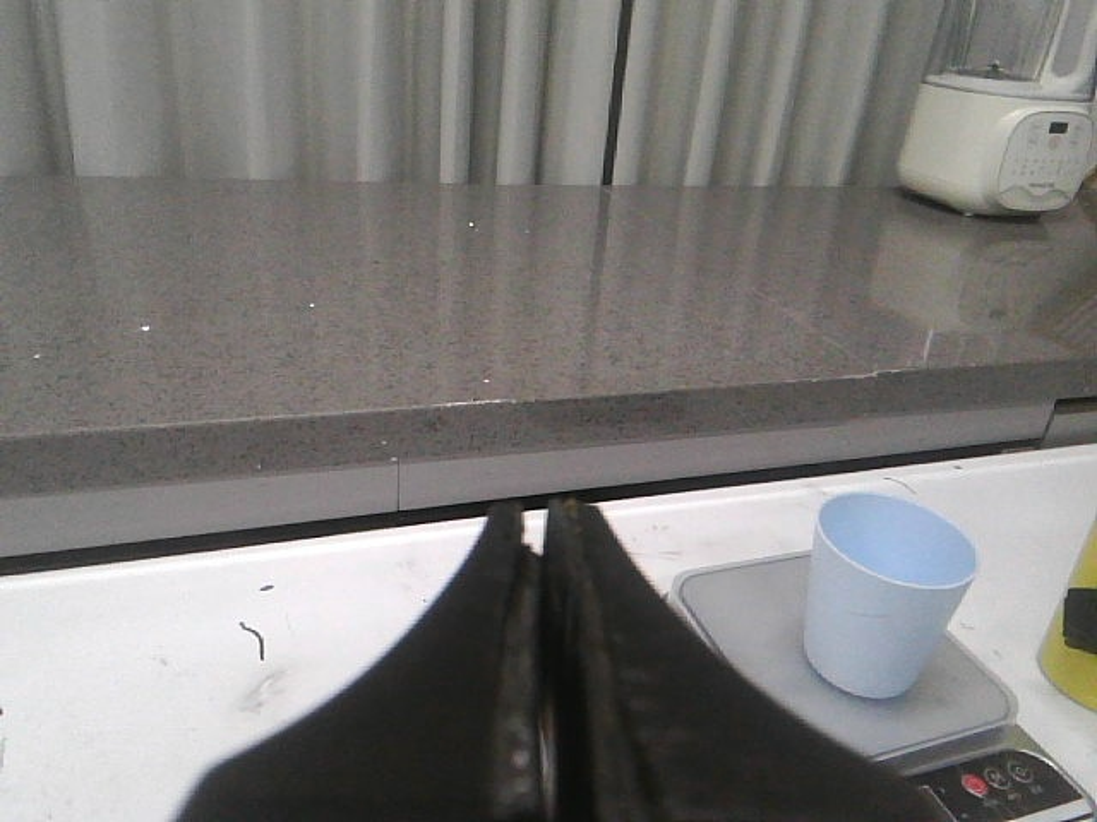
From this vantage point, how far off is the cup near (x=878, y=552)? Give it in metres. Roughly 0.443 m.
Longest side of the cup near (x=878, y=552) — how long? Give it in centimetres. It's about 10.2 cm long.
